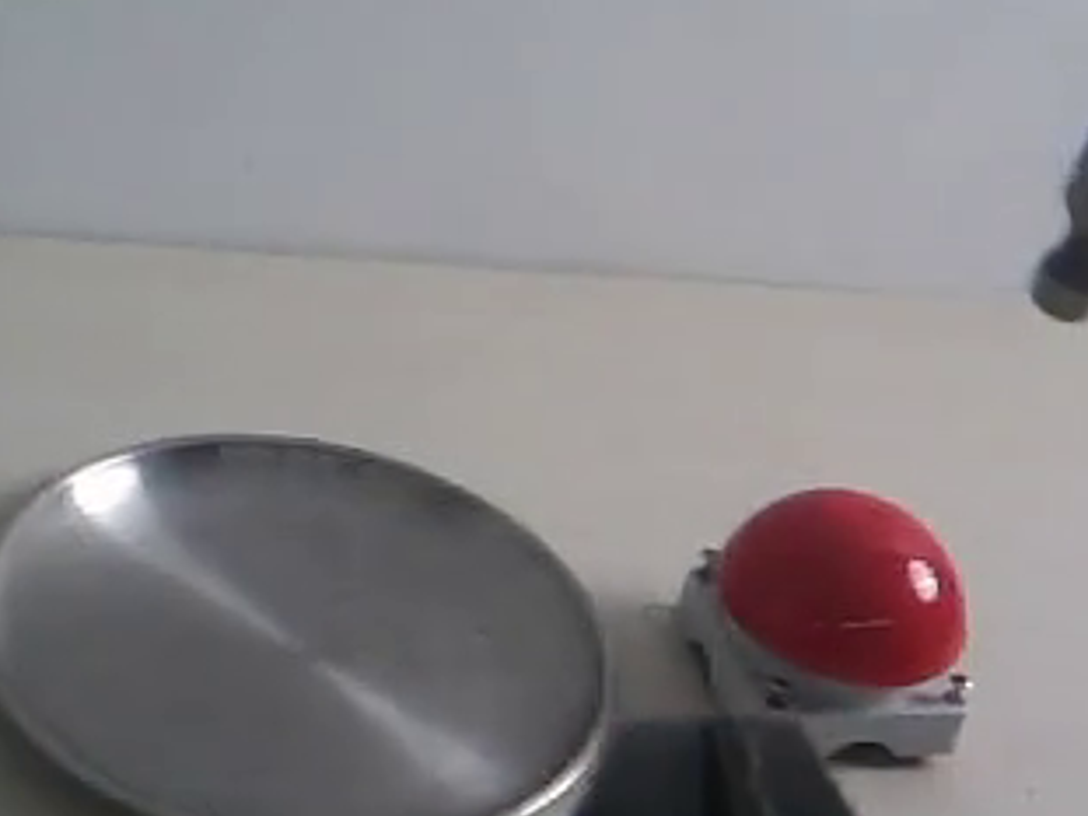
Side to side, the width of the red button is about 8.2 centimeters.
Seen from the camera, the red button lies at a depth of 57.3 centimeters.
